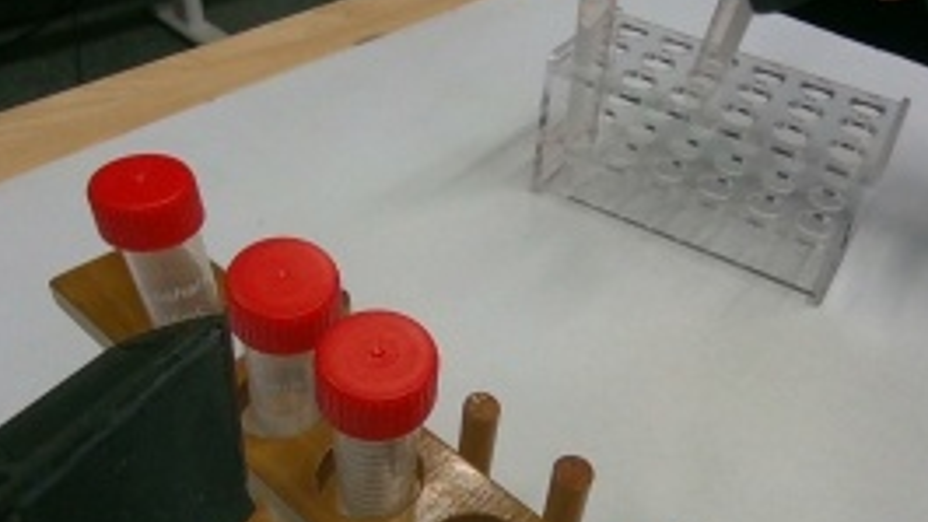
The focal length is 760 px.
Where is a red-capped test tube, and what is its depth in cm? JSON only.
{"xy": [376, 348], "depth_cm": 12.9}
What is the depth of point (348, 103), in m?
0.442
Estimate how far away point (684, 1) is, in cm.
59.9
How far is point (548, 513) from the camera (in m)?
0.193
